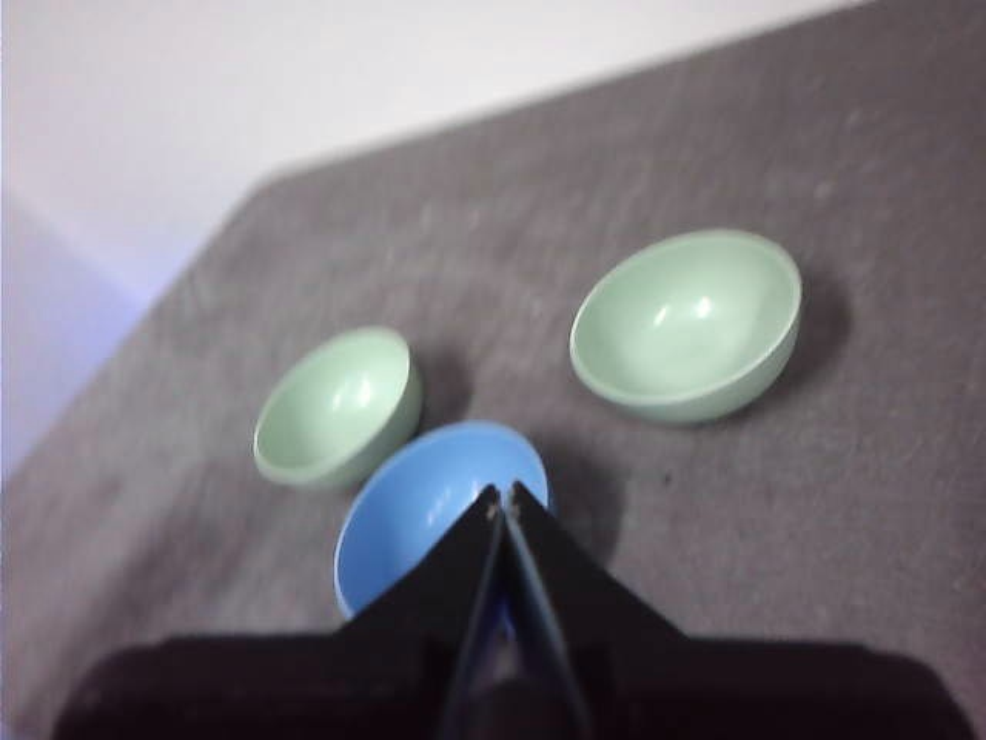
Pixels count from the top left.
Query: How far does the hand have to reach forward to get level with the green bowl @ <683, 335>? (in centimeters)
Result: 32.4cm
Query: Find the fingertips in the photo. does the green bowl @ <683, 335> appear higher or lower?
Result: higher
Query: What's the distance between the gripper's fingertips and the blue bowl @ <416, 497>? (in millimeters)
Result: 321mm
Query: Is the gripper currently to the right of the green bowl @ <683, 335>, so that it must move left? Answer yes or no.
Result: no
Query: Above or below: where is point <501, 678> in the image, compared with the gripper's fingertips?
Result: below
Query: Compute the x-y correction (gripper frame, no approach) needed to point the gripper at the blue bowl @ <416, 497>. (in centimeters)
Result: 5.6cm left / 16.6cm down
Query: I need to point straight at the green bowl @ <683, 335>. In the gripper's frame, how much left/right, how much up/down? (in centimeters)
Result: 12.0cm right / 7.5cm down
